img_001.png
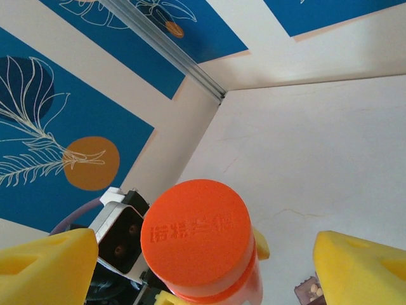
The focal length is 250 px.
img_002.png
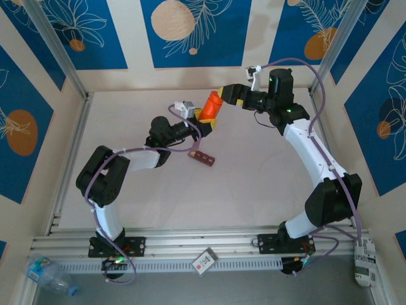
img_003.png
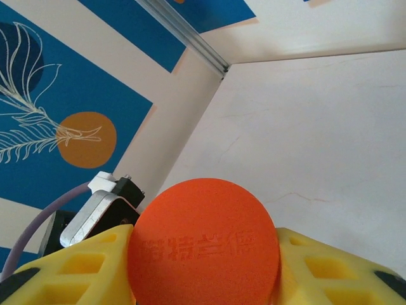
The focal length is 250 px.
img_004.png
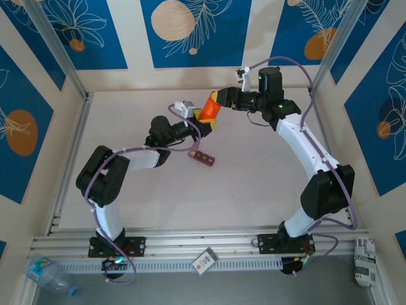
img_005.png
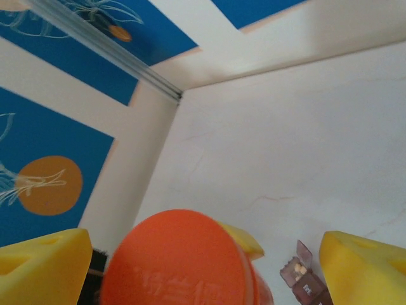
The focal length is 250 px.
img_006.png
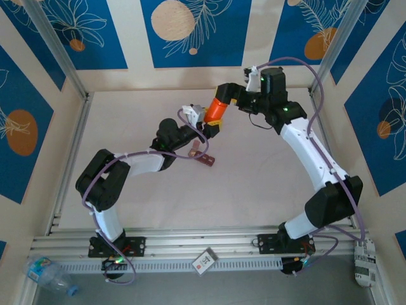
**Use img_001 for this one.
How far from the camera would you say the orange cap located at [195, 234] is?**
10.2 centimeters

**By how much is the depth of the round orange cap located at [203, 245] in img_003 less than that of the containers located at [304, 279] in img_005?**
27.1 centimeters

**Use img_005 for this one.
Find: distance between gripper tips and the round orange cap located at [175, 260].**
1.9 centimeters

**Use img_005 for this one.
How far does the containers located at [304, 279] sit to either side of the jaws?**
Right 14.1 centimeters

